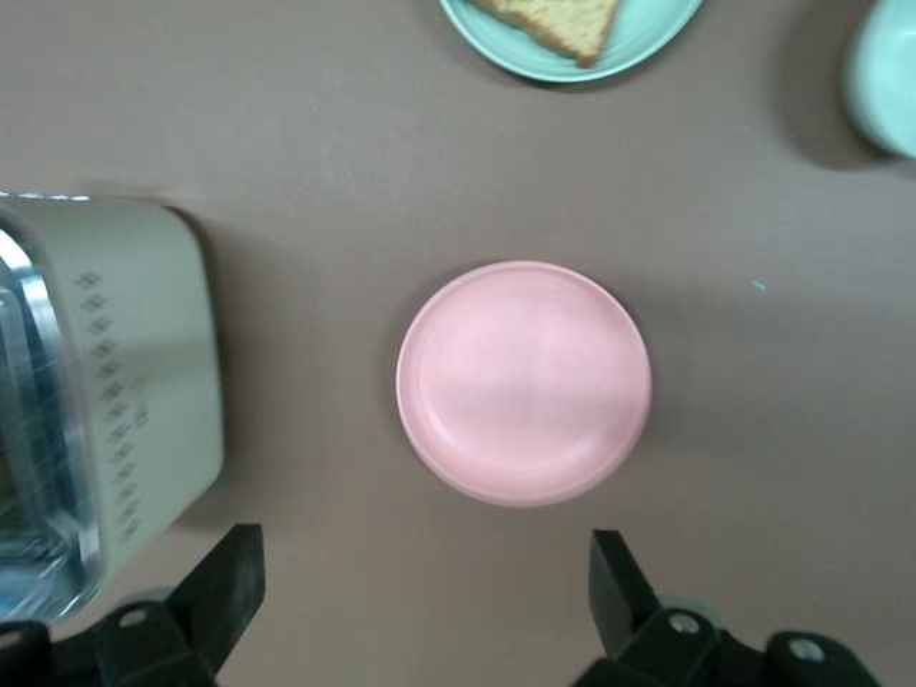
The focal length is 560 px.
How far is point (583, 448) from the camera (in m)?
0.461
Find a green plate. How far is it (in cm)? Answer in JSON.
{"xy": [643, 33], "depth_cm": 38.8}
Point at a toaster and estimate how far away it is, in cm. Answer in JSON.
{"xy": [108, 387], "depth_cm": 32.6}
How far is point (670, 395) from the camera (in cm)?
45.6
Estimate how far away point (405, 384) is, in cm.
45.1
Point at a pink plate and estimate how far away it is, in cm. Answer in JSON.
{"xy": [524, 382], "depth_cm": 45.9}
